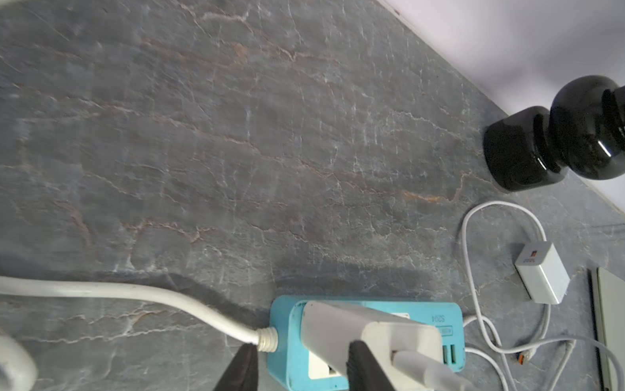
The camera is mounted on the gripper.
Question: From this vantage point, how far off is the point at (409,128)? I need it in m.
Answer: 0.294

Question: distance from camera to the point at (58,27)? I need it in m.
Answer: 0.154

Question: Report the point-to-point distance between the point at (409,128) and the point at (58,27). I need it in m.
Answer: 0.291

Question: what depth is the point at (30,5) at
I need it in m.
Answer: 0.149

